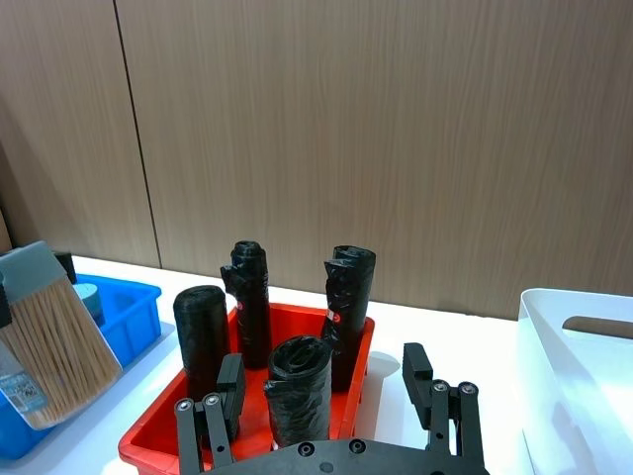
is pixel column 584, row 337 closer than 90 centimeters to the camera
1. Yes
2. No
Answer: 1
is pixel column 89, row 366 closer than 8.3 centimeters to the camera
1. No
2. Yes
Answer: 1
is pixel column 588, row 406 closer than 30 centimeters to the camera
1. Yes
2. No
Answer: 2
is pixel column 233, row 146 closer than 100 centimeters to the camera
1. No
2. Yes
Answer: 2
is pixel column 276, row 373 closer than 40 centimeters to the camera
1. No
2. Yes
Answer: 2
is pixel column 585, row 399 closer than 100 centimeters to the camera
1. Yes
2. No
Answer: 1
